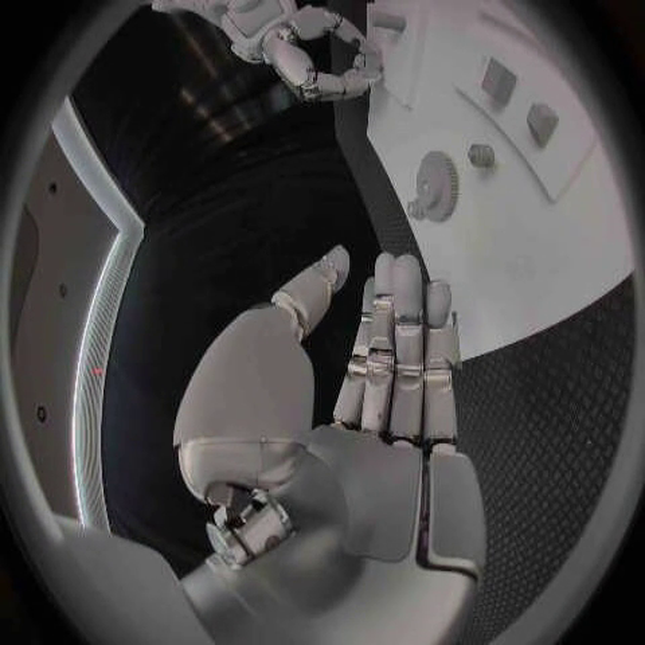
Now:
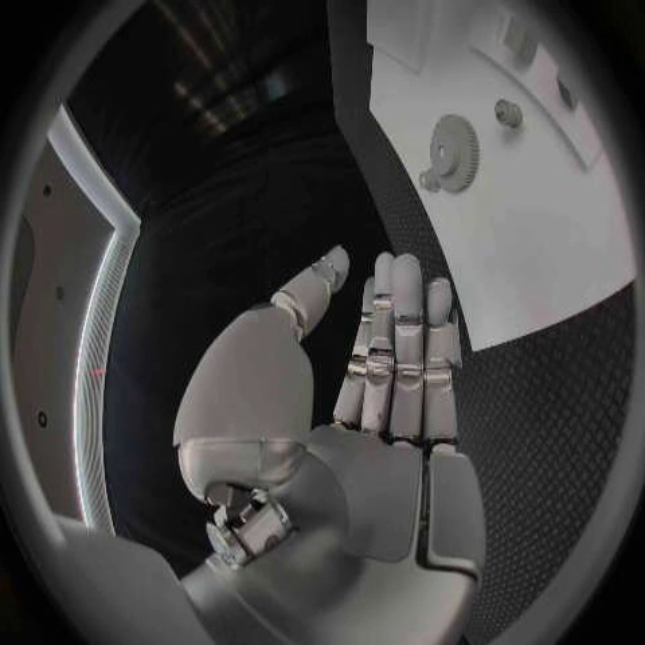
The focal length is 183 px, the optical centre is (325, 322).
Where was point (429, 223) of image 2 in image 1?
[416, 246]
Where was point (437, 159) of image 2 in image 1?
[422, 192]
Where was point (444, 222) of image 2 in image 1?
[428, 246]
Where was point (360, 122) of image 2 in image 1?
[359, 144]
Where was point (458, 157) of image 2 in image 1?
[440, 191]
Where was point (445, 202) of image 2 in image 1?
[429, 229]
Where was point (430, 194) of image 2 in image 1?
[417, 221]
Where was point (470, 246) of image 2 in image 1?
[450, 270]
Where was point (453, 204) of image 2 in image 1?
[436, 232]
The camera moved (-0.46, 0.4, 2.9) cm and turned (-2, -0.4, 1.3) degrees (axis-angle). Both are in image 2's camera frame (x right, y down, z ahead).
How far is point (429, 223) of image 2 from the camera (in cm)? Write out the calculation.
Same point in image 1: (416, 246)
Lens distortion: too large to triangulate
Depth ≈ 20.8 cm
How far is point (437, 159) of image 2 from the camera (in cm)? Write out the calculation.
Same point in image 1: (422, 192)
Lens distortion: too large to triangulate
Depth ≈ 13.1 cm
